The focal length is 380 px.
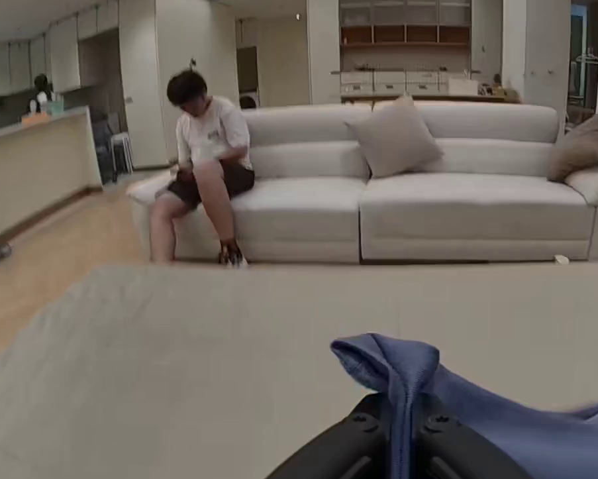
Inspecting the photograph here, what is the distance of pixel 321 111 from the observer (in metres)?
2.257

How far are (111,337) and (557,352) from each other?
865 millimetres

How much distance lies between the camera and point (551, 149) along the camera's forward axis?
5.934 ft

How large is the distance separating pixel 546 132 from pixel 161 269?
215.2cm

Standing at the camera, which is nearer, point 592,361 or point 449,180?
point 592,361

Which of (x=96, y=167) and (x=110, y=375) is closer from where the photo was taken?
(x=110, y=375)

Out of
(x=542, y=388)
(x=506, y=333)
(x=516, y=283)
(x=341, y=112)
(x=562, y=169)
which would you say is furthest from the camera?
(x=341, y=112)

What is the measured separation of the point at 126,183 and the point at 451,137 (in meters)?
3.886

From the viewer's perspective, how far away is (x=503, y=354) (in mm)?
533

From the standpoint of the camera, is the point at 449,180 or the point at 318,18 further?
the point at 318,18

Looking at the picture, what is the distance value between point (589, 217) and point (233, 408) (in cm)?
174.7

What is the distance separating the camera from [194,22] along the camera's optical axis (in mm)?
4943

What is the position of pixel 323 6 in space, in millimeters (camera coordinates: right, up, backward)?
(175, 3389, -4866)

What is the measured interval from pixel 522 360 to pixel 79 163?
15.177 feet

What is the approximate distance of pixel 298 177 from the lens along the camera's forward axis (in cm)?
230.7

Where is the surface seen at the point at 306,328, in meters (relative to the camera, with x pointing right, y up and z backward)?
(0.010, -0.166, -0.699)

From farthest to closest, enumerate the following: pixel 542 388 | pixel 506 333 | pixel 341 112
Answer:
pixel 341 112 → pixel 506 333 → pixel 542 388

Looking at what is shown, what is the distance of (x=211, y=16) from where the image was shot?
5386 millimetres

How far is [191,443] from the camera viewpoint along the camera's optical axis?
47.9cm

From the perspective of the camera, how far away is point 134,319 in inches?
31.60

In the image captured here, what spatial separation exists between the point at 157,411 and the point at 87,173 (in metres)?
4.326

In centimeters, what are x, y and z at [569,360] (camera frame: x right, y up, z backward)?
(42.8, -20.6, -48.0)

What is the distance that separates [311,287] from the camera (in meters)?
0.840
